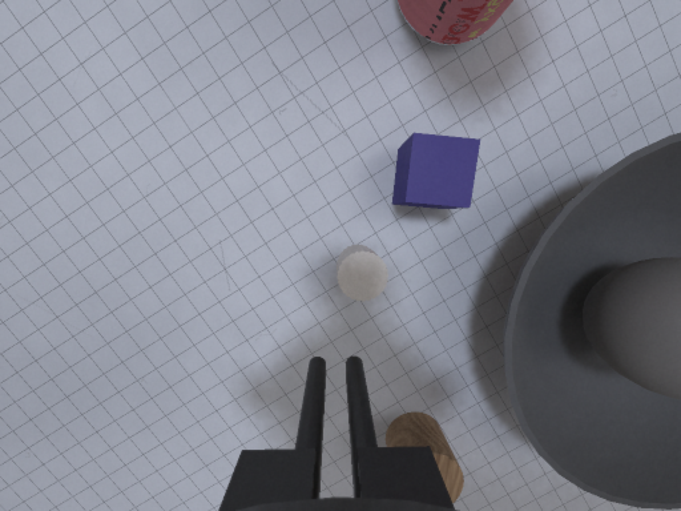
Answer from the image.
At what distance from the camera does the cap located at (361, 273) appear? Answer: Around 12.0 cm.
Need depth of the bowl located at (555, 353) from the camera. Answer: Around 15.3 cm.
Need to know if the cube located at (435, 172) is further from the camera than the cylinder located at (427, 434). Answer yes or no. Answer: No.
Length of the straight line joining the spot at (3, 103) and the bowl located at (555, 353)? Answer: Around 30.8 cm.
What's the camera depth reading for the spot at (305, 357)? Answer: Around 15.4 cm.
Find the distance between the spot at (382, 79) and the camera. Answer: Around 13.4 cm.
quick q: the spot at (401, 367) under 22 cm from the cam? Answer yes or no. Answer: Yes.
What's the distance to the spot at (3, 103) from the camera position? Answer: Around 13.2 cm.
